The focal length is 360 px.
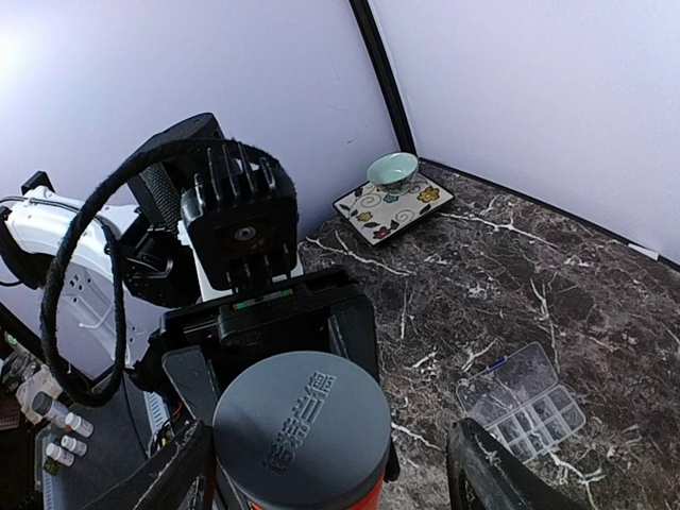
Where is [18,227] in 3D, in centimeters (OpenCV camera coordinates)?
(-32.3, -2.9, 28.1)

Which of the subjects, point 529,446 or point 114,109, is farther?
point 114,109

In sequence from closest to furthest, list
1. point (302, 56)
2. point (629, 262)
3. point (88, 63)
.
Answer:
1. point (629, 262)
2. point (88, 63)
3. point (302, 56)

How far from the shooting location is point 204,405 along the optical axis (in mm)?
132

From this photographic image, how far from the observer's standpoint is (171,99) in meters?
0.607

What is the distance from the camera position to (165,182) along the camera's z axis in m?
0.184

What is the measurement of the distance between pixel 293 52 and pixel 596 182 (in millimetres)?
643

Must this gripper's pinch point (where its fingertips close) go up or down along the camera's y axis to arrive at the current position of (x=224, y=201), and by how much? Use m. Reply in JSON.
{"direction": "up", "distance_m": 0.068}

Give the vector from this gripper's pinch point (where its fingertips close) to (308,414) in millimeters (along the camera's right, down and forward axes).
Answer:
(-6, -7, 4)

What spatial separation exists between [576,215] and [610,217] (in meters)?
0.077

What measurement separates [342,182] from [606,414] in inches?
29.23

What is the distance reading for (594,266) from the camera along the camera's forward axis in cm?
48.4

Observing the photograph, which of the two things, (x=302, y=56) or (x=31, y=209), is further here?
(x=302, y=56)

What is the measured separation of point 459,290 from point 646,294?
31.4 cm

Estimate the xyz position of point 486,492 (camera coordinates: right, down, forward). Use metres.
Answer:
(0.036, 0.055, 0.067)

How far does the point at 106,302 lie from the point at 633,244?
0.852 m

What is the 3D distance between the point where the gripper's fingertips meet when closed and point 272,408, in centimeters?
2.0

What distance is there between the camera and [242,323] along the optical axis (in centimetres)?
16.0

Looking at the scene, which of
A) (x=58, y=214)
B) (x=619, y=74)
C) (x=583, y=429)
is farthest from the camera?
(x=619, y=74)

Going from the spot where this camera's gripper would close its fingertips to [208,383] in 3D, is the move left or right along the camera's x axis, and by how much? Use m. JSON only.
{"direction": "left", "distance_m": 0.051}

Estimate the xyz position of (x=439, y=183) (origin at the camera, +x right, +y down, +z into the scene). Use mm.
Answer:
(247, -164, 787)

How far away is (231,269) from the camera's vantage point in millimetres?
130

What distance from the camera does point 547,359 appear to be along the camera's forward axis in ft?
1.382

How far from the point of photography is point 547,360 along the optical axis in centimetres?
41.9

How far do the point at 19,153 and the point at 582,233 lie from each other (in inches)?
40.77

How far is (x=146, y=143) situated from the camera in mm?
200
